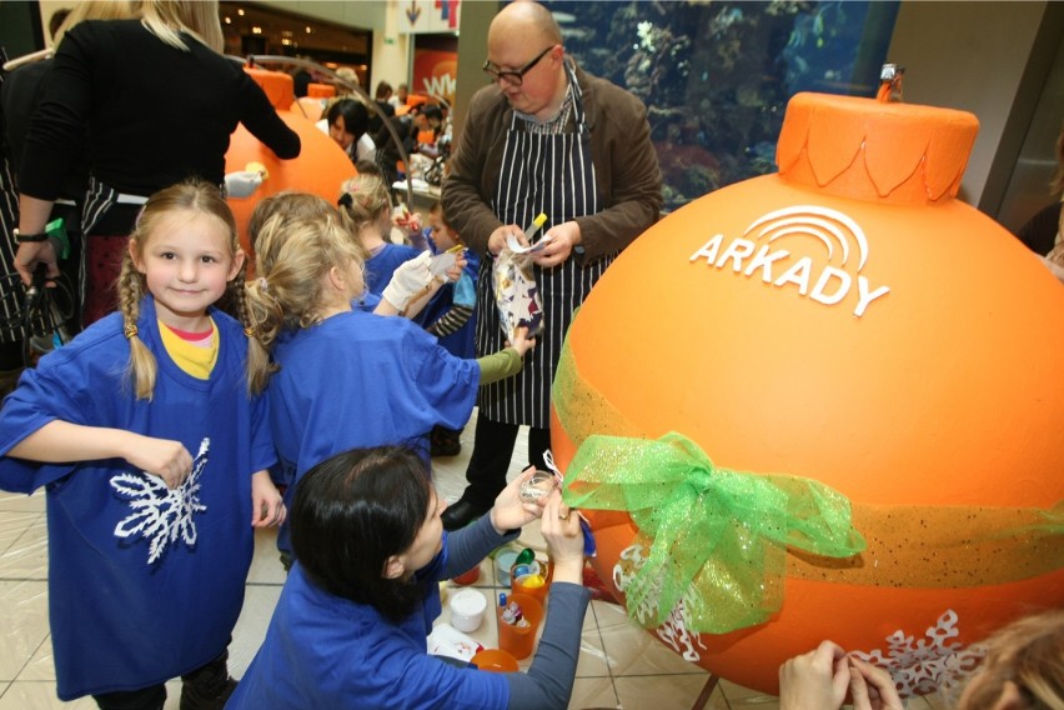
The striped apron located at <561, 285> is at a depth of 192.1 cm.
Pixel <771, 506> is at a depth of 106.5 cm.
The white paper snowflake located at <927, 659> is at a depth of 115.6 cm.
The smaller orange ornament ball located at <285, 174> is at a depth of 232.1 cm.
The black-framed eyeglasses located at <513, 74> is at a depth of 174.2 cm.
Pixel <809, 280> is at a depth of 114.5 cm.
